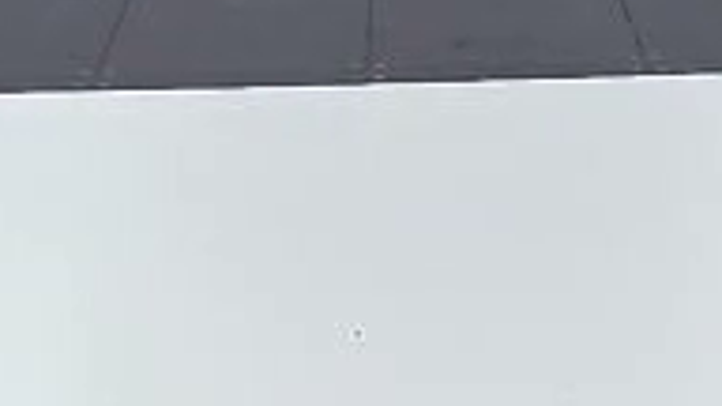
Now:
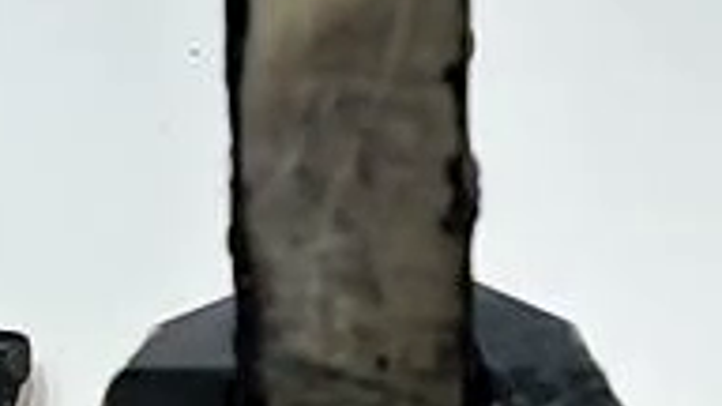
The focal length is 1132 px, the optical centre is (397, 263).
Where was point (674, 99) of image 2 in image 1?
out of view
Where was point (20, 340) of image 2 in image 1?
out of view
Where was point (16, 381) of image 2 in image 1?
out of view
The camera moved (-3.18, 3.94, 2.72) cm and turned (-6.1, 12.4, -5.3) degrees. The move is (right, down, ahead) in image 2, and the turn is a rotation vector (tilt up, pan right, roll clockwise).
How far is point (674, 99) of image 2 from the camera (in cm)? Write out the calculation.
Match in image 1: out of view, so can't triangulate
Depth ≈ 33.9 cm
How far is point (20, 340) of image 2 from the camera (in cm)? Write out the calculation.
Match in image 1: out of view, so can't triangulate
Depth ≈ 21.7 cm
